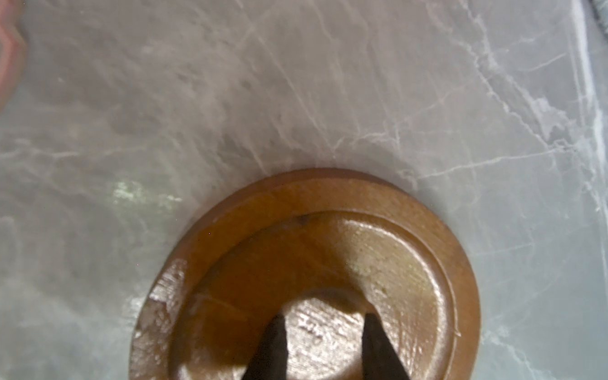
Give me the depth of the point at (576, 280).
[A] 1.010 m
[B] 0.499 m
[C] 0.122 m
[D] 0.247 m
[C] 0.122 m
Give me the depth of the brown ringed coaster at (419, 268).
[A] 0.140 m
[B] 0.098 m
[B] 0.098 m
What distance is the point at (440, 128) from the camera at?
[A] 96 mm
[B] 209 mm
[A] 96 mm
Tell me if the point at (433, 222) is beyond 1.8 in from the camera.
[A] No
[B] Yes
[B] Yes
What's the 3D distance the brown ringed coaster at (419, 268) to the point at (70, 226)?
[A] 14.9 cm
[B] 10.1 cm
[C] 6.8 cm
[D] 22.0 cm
[B] 10.1 cm
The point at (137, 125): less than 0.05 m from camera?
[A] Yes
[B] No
[B] No
